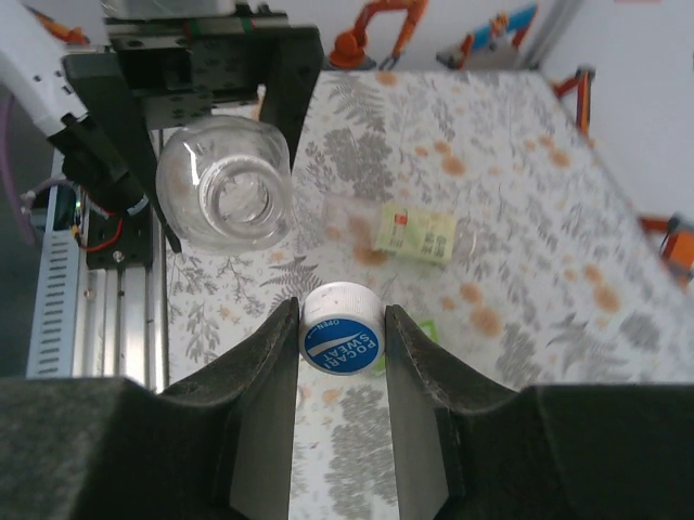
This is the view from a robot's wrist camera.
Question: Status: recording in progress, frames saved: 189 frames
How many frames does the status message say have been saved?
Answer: 189 frames

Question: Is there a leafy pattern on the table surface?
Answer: Yes, there is.

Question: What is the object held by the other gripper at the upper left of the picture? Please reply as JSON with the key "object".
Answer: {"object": "clear plastic bottle"}

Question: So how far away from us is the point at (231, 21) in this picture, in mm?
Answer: Its depth is about 191 millimeters.

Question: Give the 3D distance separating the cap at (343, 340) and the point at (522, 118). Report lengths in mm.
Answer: That's roughly 756 millimeters.

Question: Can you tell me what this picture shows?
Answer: A dark gripper holds a white and blue bottle cap above a table with a leaf-patterned cover, while another gripper holds a clear bottle nearby.

